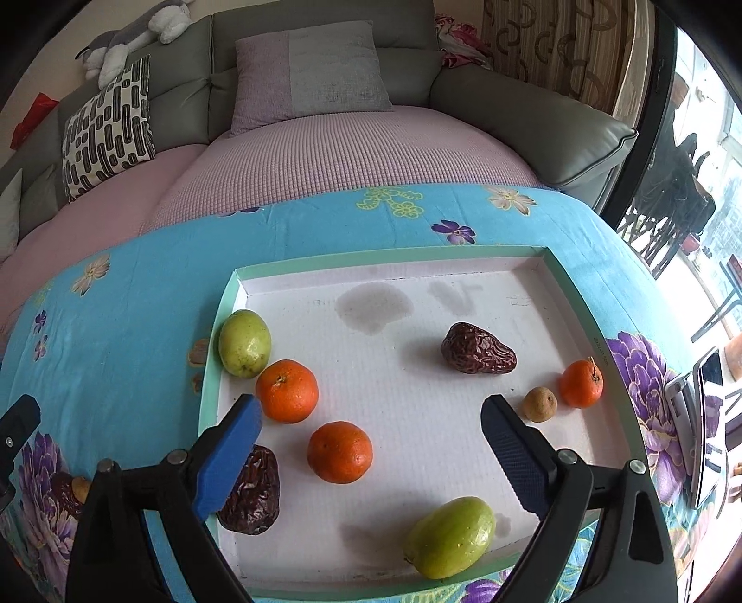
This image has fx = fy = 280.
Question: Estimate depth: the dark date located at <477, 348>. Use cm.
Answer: Approx. 17.1cm.

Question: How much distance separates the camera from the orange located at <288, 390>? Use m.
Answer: Approx. 0.153m.

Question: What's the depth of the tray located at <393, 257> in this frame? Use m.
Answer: Approx. 0.230m.

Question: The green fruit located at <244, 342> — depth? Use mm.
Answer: Approx. 167mm.

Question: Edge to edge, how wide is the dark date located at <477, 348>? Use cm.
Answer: Approx. 3.1cm.

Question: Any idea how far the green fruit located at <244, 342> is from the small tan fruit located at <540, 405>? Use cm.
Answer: Approx. 19.4cm.

